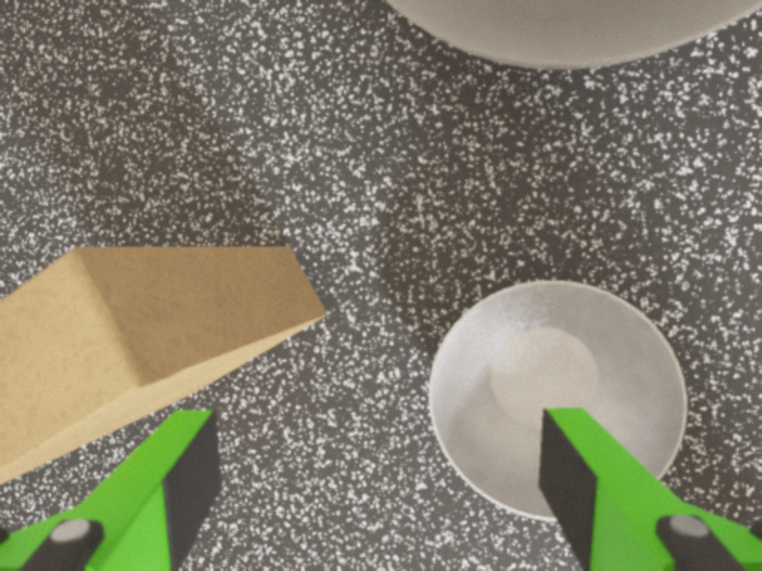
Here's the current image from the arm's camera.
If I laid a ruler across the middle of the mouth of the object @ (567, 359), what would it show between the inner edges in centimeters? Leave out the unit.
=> 9.0
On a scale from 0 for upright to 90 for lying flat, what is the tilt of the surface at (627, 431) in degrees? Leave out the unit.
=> 38
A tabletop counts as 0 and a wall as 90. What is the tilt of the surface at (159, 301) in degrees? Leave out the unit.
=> 90
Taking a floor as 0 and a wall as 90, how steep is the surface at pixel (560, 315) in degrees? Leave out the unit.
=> 44
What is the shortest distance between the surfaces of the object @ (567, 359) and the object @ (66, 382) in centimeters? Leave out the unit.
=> 5.9
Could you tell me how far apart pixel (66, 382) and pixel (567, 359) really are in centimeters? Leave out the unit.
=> 18.8
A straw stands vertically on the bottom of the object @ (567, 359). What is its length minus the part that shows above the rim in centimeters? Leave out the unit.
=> 3.7
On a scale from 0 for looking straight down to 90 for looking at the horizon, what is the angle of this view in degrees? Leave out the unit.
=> 14
